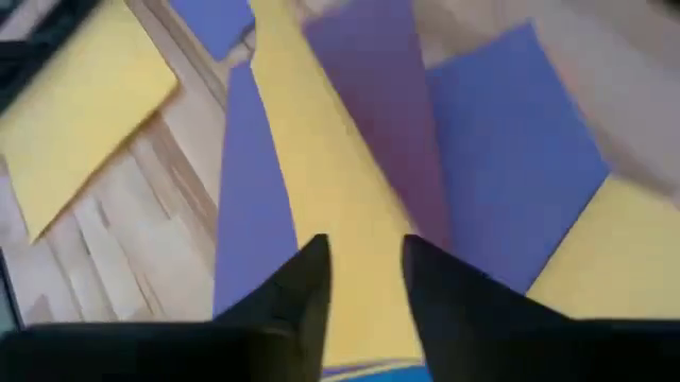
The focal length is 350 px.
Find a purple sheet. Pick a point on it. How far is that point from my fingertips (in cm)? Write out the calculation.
Where the fingertips would meet: at (374, 251), depth: about 10.9 cm
Purple sheet: at (525, 168), depth: about 27.7 cm
Forward = object depth - fingertip depth = 27.7 - 10.9 = 16.8 cm
Right of the fingertips: about 13.9 cm
Down from the fingertips: about -3.9 cm
Distance = sqrt(forward^2 + right^2 + down^2) = sqrt(16.8^2 + 13.9^2 + (-3.9)^2) = 22.2 cm
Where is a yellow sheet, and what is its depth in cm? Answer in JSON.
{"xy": [104, 83], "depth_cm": 46.6}
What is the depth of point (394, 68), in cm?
32.8
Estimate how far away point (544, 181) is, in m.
0.271
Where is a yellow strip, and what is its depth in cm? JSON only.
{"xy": [610, 274], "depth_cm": 24.7}
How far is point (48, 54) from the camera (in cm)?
51.1
